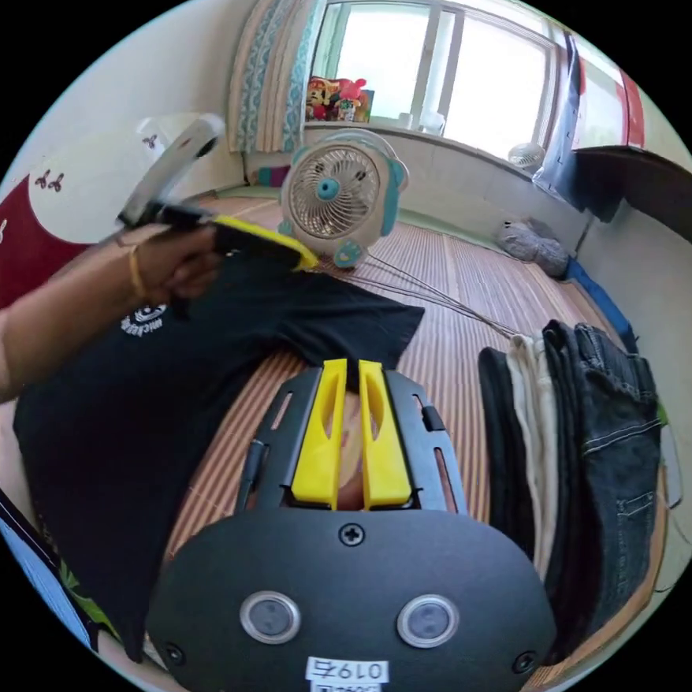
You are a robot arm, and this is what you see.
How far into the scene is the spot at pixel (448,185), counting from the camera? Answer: It's roughly 120.2 cm from the lens.
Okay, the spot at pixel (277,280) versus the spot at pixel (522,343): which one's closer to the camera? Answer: It looks like the spot at pixel (522,343) is nearer.
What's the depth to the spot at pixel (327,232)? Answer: Roughly 57.3 cm.
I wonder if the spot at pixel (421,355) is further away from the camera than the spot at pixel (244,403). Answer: Yes.
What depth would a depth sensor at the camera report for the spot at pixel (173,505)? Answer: Roughly 17.0 cm.
